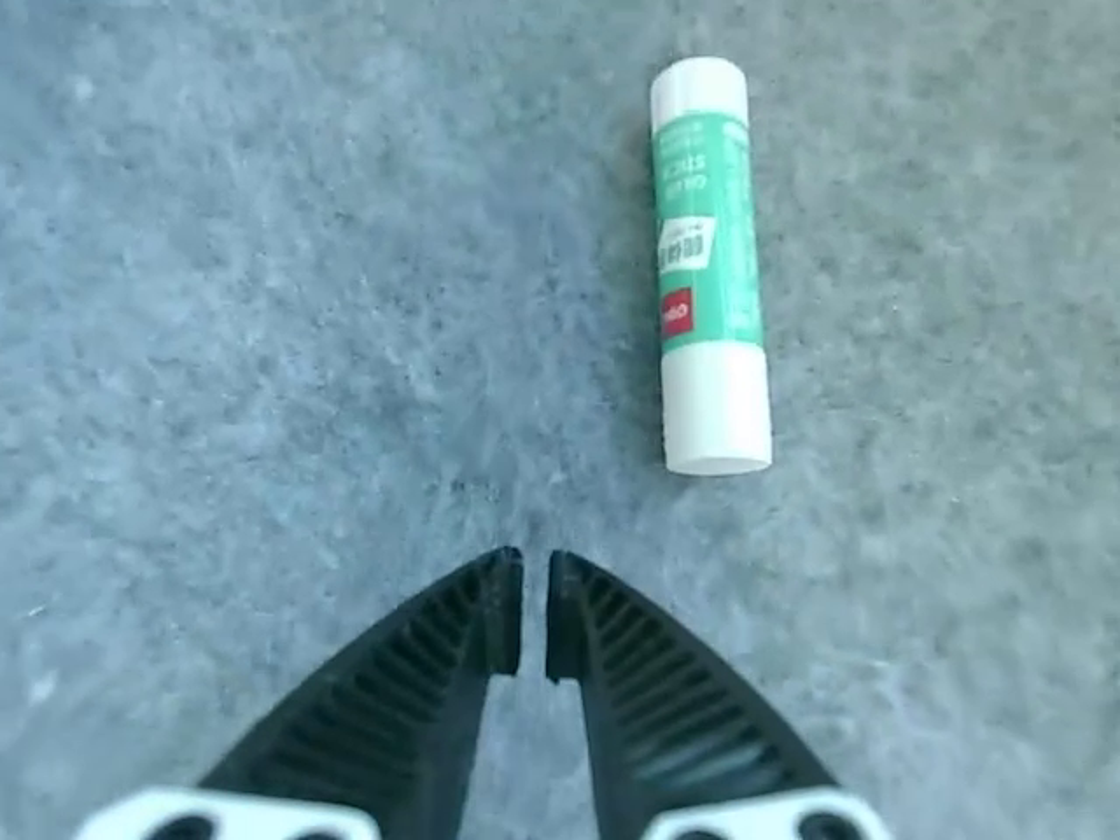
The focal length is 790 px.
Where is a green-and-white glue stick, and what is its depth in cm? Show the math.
Position in the image: (709, 263)
Opposite edges: (699, 56), (719, 474)
Span in pixels = sqrt((719 - 699)**2 + (474 - 56)**2) = 418 px
Real span ~ 8.6 cm
Depth = focal length * real span / span in pixels = 790 * 8.6 / 418 = 16.3 cm
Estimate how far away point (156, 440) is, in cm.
15.0
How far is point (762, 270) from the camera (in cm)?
17.1
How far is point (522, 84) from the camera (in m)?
0.175
